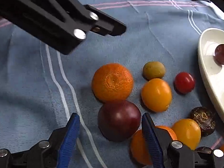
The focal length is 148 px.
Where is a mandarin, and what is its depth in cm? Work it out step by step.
Location: (112, 82)
Endpoints: (91, 85), (133, 79)
Size in the image = √((133 - 91)² + (85 - 79)²) = 42 px
True size ≈ 4.5 cm
Distance = focal length · true size / size in the image = 148 · 4.5 / 42 = 15.9 cm
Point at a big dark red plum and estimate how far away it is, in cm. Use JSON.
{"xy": [119, 119], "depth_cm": 12.3}
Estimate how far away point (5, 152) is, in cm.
6.0
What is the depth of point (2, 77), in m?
0.149
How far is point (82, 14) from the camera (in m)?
0.093
